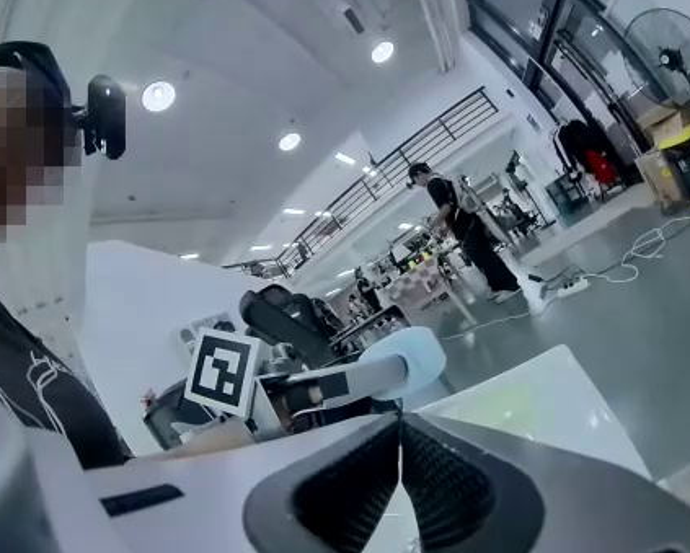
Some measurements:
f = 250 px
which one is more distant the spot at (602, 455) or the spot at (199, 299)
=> The spot at (199, 299)
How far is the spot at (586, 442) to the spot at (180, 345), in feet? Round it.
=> Roughly 13ft
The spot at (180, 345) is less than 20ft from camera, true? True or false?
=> True
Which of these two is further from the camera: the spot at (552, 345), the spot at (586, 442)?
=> The spot at (552, 345)
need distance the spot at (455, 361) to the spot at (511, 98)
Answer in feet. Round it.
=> Roughly 19ft
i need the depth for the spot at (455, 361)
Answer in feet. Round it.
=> Roughly 5ft
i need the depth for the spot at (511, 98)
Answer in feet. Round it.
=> Roughly 13ft
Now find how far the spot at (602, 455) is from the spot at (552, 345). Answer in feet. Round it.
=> Roughly 4ft
